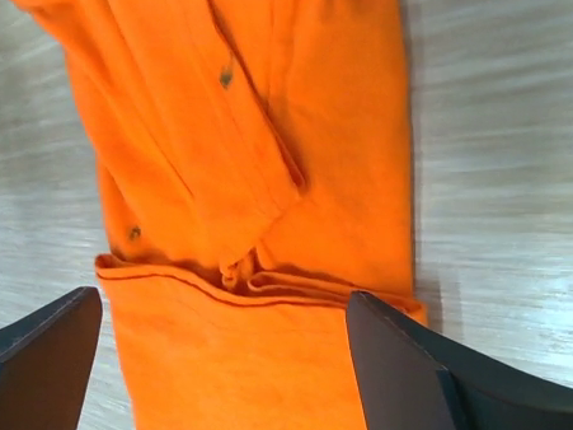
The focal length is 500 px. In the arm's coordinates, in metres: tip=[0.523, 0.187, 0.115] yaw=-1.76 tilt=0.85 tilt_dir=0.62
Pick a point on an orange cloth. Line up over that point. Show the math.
Orange cloth: at (236, 60)
Where the gripper would land: (345, 233)
Error right in the image ≈ -0.055 m
Error up in the image ≈ 0.069 m
Image right, in the arm's axes = (cos(yaw), sin(yaw)) = (cos(-1.76), sin(-1.76)) = (-0.188, -0.982)
Image up, in the arm's axes = (-sin(yaw), cos(yaw)) = (0.982, -0.188)
Move = error right × image right + error up × image up = -0.055 × (-0.188, -0.982) + 0.069 × (0.982, -0.188) = (0.078, 0.041) m
Target = tip + move = (0.523, 0.187) + (0.078, 0.041) = (0.601, 0.228) m
Distance to move = √(0.078² + 0.041²) = 0.088 m
Lined up to begin with (within 0.02 m)? 0.088 ≥ 0.02, so no
